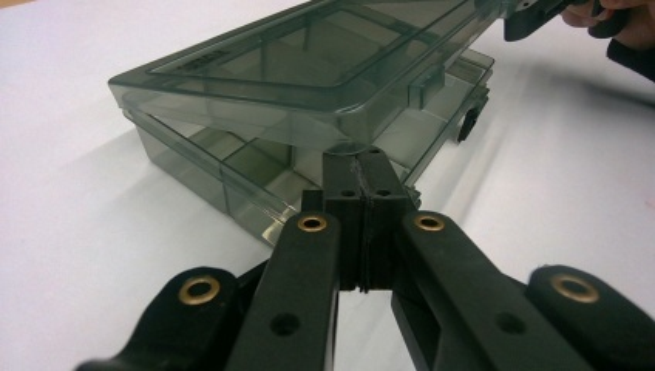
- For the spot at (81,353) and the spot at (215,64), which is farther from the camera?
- the spot at (215,64)
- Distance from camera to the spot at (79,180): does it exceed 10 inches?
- no
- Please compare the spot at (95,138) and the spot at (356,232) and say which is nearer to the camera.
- the spot at (356,232)
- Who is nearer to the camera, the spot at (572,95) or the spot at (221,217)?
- the spot at (221,217)
